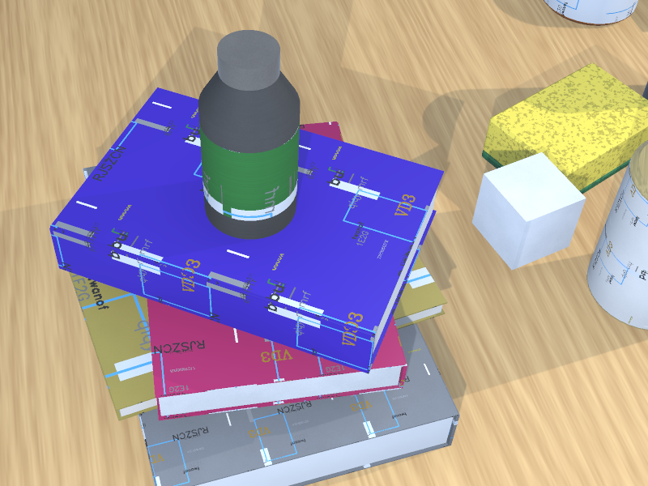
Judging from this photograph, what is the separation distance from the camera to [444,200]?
27.58 inches

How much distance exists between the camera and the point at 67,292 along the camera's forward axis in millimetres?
630

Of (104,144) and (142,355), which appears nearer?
(142,355)

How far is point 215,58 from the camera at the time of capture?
793 millimetres

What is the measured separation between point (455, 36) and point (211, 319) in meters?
0.404

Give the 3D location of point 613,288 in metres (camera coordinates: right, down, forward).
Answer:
(0.183, 0.029, 0.619)

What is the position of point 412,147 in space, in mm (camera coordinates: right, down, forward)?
(67, -72, 736)

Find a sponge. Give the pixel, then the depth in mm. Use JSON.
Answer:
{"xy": [573, 127], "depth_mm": 701}

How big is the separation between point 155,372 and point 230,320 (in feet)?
0.160

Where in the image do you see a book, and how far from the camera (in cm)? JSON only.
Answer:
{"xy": [262, 283], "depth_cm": 51.0}

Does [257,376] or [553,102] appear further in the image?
[553,102]

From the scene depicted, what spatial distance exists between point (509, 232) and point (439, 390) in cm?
14.2

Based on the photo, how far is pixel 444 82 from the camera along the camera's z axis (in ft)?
2.584

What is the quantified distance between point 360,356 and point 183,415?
10.0 centimetres

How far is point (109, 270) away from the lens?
21.11 inches

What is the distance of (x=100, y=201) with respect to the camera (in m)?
0.542

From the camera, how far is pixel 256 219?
518 mm

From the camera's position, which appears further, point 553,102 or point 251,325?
point 553,102

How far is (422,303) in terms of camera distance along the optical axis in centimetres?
57.9
